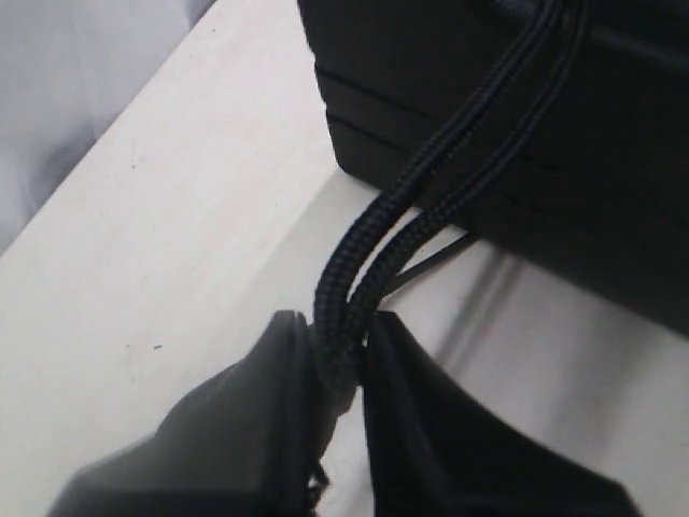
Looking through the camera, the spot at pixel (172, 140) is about 43.3 centimetres away.
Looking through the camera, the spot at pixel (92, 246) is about 40.2 centimetres away.
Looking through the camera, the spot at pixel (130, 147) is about 43.8 centimetres away.
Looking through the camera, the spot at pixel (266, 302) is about 35.3 centimetres away.
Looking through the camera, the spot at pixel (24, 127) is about 39.8 centimetres away.
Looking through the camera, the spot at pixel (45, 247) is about 41.0 centimetres away.
